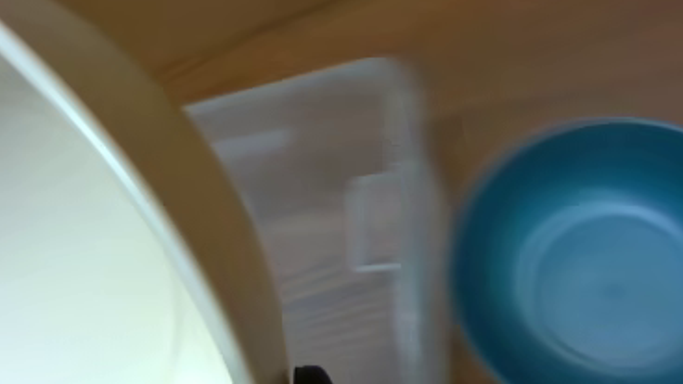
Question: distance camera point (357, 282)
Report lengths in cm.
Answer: Somewhere near 45.4 centimeters.

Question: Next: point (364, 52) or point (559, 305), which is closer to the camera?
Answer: Closer: point (559, 305)

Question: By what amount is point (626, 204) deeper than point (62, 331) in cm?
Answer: Approximately 25.2 centimeters.

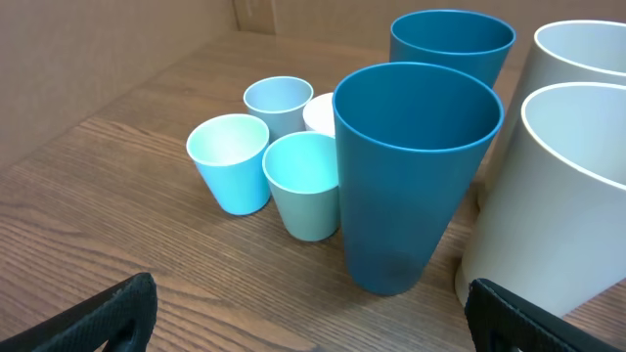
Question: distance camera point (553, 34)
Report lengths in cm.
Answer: Somewhere near 23.9 centimeters.

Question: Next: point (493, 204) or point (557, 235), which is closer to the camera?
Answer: Closer: point (557, 235)

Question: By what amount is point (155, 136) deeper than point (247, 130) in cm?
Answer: Approximately 12.2 centimeters.

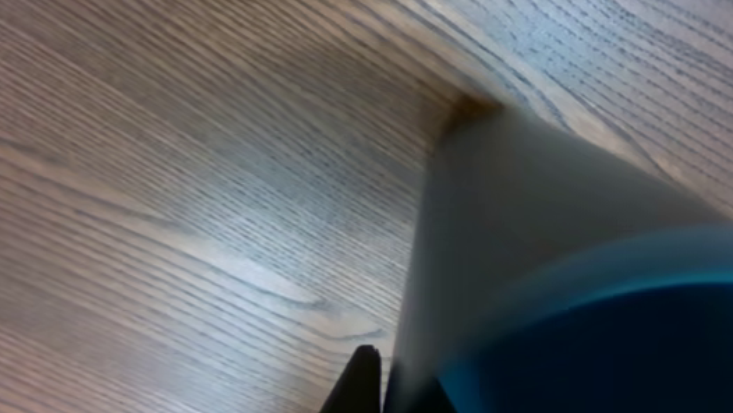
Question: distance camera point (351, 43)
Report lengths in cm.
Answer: Somewhere near 20.1 centimeters.

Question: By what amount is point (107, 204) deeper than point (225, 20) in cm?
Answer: Approximately 4.0 centimeters.

